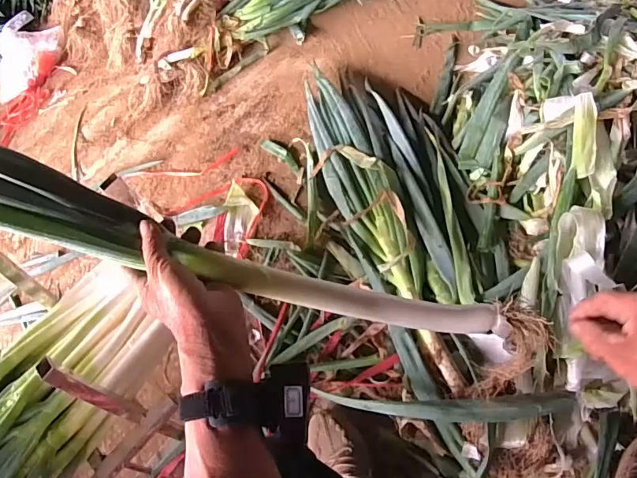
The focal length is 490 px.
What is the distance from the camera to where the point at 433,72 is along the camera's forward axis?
1267 mm

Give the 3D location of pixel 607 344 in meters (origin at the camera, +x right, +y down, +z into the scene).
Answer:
(0.230, 0.085, 0.332)

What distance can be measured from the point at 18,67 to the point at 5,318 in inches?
43.66

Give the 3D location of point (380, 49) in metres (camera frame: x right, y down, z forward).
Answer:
(0.176, -0.570, 1.373)

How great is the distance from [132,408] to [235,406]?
1.523ft

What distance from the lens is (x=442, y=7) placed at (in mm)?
1447

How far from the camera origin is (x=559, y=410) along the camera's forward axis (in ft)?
2.342

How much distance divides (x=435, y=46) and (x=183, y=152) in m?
0.790

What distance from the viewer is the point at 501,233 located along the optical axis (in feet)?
2.969

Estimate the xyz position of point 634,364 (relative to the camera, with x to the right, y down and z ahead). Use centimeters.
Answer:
(24.0, 9.8, 30.6)

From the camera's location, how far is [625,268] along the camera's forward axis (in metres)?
0.720

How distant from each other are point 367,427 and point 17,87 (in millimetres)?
1834

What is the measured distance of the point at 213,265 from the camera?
43.5cm

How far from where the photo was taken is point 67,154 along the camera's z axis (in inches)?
56.44

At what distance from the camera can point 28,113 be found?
162.3 centimetres

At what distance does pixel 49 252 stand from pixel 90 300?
0.567 meters

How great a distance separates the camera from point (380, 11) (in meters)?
1.469
